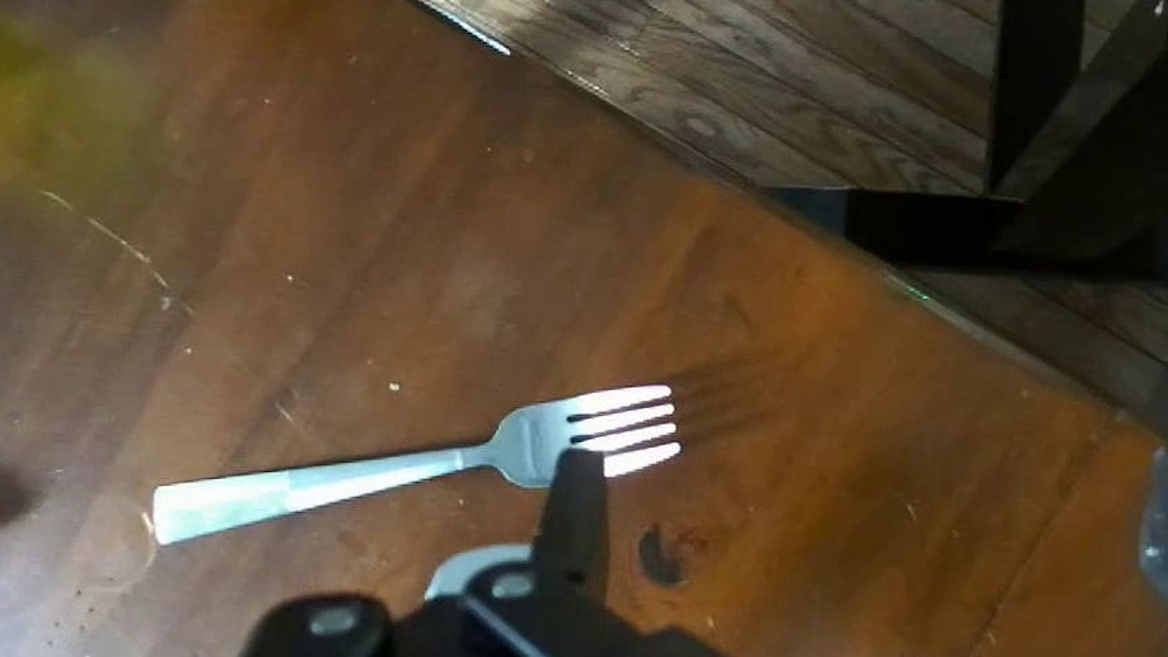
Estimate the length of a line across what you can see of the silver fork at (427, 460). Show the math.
Real size ≈ 18.7 cm
Edge pixels: (154, 501), (673, 424)
Apparent size = √((673 − 154)² + (501 − 424)²) = 525 px
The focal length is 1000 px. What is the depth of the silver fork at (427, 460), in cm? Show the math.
Distance = focal length × real size / apparent size = 1000 × 18.7 / 525 = 35.6 cm
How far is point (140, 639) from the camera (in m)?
0.35
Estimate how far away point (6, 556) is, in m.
0.36
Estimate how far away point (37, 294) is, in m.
0.37
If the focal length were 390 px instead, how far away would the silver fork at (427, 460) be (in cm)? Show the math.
Distance = focal length × real size / apparent size = 390 × 18.7 / 525 = 13.9 cm
